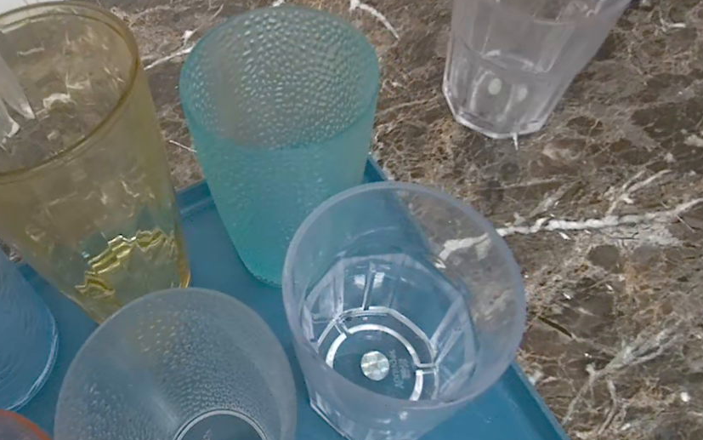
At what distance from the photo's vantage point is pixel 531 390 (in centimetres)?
27.6

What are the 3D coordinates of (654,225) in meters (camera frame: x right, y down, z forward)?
(0.158, 0.003, 0.340)

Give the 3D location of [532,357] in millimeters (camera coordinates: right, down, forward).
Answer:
(85, 63, 298)

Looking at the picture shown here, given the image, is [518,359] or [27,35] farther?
[518,359]

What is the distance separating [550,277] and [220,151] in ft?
0.635

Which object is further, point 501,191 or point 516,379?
point 501,191

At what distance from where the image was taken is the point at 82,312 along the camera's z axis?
11.50 inches

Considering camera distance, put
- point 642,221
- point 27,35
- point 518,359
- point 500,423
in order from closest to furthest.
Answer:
1. point 27,35
2. point 500,423
3. point 518,359
4. point 642,221

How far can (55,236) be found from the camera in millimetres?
194

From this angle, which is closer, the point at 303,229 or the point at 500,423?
the point at 303,229

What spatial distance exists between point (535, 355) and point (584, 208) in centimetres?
8.9

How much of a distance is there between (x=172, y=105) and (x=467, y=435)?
0.259m

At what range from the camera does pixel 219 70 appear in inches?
9.52

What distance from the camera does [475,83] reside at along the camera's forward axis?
35.1 cm

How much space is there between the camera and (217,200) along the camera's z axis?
0.258 m

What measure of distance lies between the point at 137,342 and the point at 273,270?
95 mm

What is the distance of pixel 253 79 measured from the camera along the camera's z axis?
25.5 centimetres

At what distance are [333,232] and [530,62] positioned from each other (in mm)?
162

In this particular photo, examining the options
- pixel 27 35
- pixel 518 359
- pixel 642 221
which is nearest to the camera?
pixel 27 35

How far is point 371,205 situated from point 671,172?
0.686ft

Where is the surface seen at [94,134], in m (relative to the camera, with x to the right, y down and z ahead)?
(-0.082, -0.025, 0.171)

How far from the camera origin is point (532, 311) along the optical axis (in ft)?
1.020

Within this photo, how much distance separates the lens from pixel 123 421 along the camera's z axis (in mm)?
207
